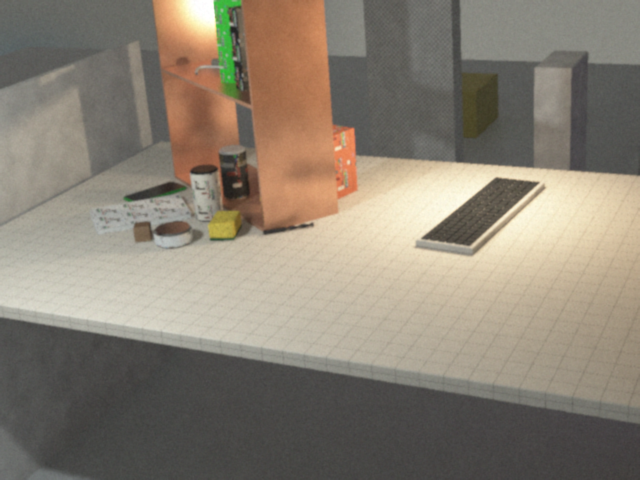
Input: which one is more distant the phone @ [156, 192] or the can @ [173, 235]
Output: The more distant is the phone.
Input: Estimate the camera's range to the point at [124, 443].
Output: Close to 2.91 m.
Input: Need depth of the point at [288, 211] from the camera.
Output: About 2.39 m from the camera.
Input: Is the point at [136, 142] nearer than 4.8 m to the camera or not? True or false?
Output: True
